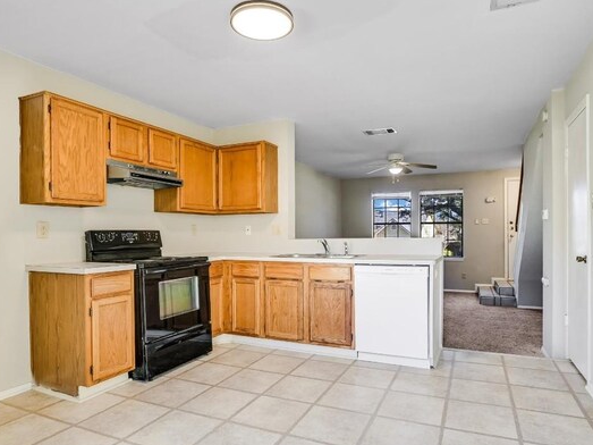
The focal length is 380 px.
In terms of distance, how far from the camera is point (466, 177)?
7846 millimetres

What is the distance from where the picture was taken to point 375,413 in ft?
7.81

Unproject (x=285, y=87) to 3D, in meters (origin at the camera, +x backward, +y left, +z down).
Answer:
(-3.41, 0.10, -1.20)

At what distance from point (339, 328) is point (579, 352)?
1.92m

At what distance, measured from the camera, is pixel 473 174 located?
780cm

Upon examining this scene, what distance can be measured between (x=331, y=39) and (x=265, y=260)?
2.11 metres

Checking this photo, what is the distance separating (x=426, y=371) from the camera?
3064 mm

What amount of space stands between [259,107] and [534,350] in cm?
369

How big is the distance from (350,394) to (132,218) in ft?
8.37

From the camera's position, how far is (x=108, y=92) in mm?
3491

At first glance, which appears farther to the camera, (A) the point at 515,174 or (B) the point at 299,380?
(A) the point at 515,174

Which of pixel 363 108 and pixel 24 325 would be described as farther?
pixel 363 108

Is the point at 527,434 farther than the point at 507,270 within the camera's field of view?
No

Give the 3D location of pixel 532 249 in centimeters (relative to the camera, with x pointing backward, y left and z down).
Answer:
(-520, -334, 38)

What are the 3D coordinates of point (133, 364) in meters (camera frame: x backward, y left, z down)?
(-2.99, 1.25, 1.10)

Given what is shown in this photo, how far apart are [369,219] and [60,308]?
7.12m

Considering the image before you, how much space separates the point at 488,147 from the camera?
18.5 feet

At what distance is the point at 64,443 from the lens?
2156mm

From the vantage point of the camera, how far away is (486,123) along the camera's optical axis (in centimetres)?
444

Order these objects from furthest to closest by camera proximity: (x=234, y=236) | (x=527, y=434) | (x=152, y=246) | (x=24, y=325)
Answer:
(x=234, y=236), (x=152, y=246), (x=24, y=325), (x=527, y=434)

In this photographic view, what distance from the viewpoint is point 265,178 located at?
13.7 feet

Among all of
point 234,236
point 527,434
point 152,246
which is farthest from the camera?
point 234,236

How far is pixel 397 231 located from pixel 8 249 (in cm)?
735
